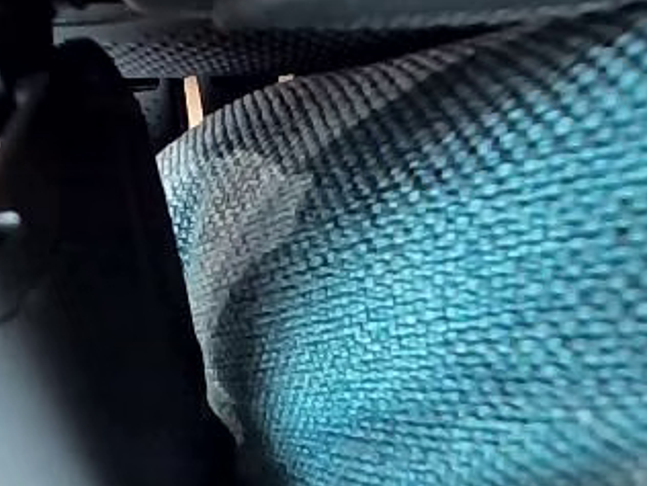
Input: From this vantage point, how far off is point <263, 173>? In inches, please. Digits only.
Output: 3.2
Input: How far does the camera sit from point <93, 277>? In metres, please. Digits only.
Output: 0.058
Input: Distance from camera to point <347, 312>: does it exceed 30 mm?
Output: Yes.
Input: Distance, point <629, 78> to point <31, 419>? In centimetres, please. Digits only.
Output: 6.6
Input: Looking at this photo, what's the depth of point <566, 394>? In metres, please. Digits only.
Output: 0.063
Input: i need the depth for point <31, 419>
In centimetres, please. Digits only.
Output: 5.9
